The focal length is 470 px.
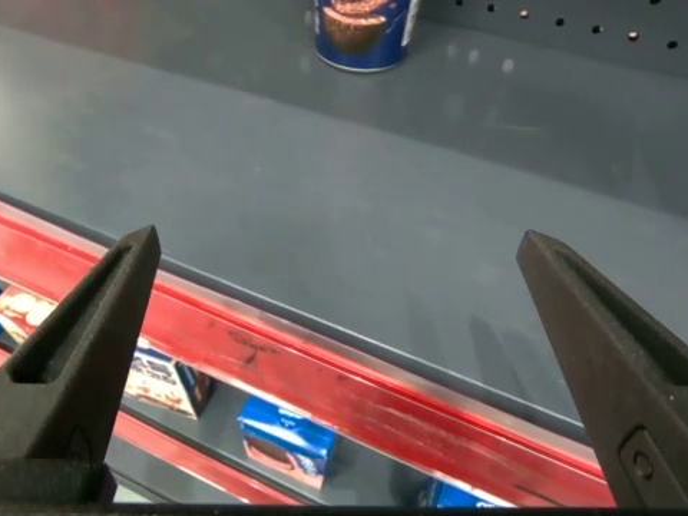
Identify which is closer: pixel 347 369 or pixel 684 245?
pixel 347 369

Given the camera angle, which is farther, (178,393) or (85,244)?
(178,393)

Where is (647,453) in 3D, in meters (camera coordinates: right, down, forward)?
(0.050, 0.032, 0.080)

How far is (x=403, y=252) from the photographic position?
0.22 meters

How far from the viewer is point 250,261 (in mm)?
215

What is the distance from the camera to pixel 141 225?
0.22 m

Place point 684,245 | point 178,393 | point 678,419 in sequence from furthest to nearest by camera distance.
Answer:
point 178,393 > point 684,245 > point 678,419

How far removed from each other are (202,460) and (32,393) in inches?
20.37

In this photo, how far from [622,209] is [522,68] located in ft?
0.40

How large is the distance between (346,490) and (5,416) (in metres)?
0.51

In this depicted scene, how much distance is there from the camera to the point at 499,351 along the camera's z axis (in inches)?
7.83

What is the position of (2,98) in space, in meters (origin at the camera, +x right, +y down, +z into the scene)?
(-0.214, -0.100, 0.274)

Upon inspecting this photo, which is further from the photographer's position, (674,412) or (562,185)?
(562,185)

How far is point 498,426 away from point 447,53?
24.6 cm

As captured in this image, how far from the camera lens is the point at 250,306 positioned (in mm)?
204

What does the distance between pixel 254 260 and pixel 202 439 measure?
39.4 centimetres

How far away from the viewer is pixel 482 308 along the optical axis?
210 millimetres

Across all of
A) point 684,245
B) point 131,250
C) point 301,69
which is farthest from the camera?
point 301,69

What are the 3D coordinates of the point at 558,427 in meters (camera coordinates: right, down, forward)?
(0.081, 0.064, 0.183)

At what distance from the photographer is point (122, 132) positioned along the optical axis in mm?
262

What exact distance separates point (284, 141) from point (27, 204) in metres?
0.14

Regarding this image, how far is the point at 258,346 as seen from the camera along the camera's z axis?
0.666ft

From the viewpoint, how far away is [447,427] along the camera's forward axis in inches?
7.40
